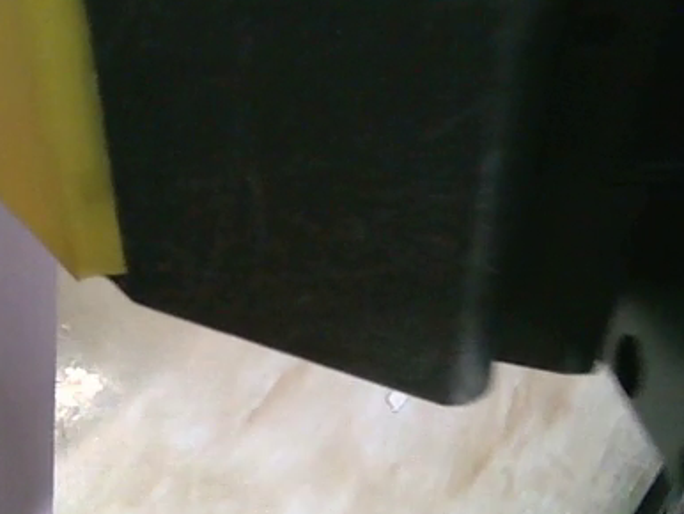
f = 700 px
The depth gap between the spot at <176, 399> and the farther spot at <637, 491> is 30.4 cm.
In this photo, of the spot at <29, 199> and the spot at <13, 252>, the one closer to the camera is the spot at <29, 199>.
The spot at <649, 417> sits 6.8 cm from the camera.
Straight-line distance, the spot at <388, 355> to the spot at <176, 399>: 6.6 cm.
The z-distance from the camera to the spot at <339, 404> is 15.6 cm.
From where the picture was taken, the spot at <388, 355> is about 6.1 cm away.
